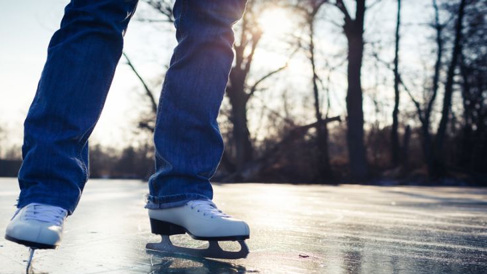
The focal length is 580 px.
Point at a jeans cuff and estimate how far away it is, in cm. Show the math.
Pixel: (171, 201)
Opposite edges: (144, 205), (210, 198)
Apparent span = sqrt((210 - 144)^2 + (205 - 198)^2) = 66 px
Actual span: about 18.1 cm
Distance from the camera = focal length * actual span / apparent span = 580 * 18.1 / 66 = 159.1 cm
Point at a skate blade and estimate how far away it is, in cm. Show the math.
Pixel: (198, 252)
Opposite edges: (146, 245), (248, 253)
Apparent span = sqrt((248 - 146)^2 + (253 - 245)^2) = 102 px
Actual span: about 26.2 cm
Distance from the camera = focal length * actual span / apparent span = 580 * 26.2 / 102 = 149.0 cm
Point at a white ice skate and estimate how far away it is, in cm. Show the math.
Pixel: (199, 229)
Opposite edges: (150, 221), (248, 237)
Apparent span = sqrt((248 - 150)^2 + (237 - 221)^2) = 99 px
Actual span: about 25.8 cm
Distance from the camera = focal length * actual span / apparent span = 580 * 25.8 / 99 = 151.2 cm
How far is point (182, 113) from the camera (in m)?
1.670
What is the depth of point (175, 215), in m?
1.577
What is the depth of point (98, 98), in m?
1.578
